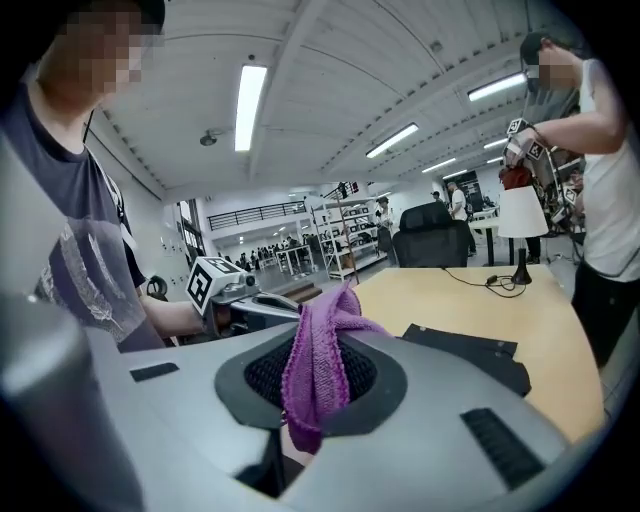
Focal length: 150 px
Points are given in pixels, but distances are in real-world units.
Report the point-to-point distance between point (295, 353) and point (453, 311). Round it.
0.6 m
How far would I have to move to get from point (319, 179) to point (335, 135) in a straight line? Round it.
1.4 m
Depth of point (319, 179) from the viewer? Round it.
3.7 m
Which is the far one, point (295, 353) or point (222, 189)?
Point (222, 189)
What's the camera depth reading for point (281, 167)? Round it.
3.1 m
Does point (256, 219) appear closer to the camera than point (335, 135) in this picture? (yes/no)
No
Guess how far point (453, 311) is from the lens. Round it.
0.4 m
